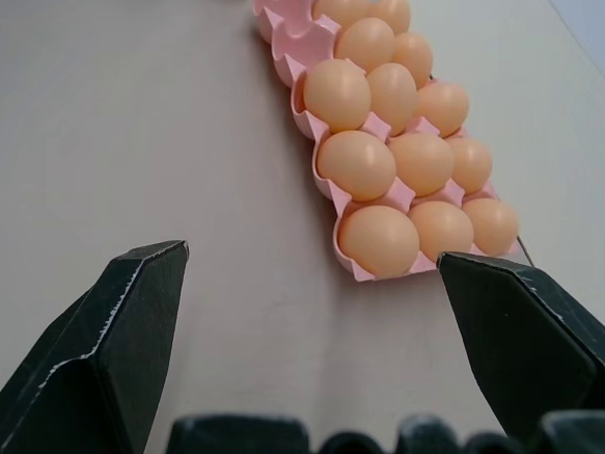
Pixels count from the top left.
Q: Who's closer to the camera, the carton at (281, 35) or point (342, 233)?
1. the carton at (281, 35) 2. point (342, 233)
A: 2.
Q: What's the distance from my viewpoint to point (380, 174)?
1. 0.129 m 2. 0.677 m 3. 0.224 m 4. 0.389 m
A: 3.
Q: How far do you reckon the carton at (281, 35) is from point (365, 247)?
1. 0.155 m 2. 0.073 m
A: 1.
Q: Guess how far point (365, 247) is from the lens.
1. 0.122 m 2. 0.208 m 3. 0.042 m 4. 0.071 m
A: 2.
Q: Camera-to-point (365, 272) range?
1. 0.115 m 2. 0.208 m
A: 2.
